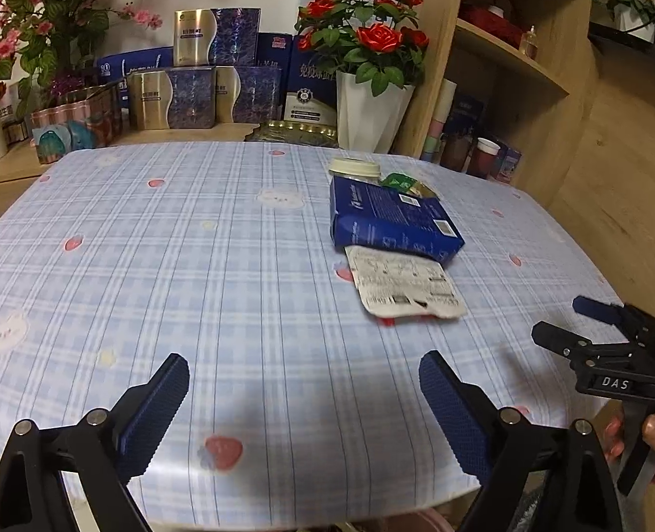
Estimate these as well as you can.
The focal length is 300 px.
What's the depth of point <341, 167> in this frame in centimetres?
44.9 cm
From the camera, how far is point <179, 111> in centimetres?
61.7 cm
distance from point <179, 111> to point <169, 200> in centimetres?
43.5 cm
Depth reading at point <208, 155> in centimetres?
47.5 cm
